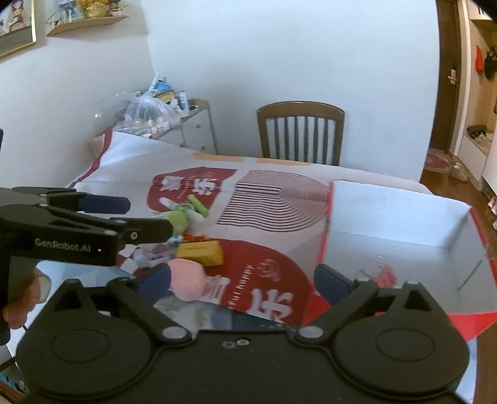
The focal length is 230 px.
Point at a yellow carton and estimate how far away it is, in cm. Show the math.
Pixel: (206, 253)
Endpoints: (176, 256), (222, 252)
Span in the image = √((222 − 176)² + (256 − 252)²) = 46 px
Real span ≈ 7.8 cm
Depth = focal length × real span / span in the image = 230 × 7.8 / 46 = 39.0 cm
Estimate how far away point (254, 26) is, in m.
0.896
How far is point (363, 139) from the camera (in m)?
1.093
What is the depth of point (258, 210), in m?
0.480
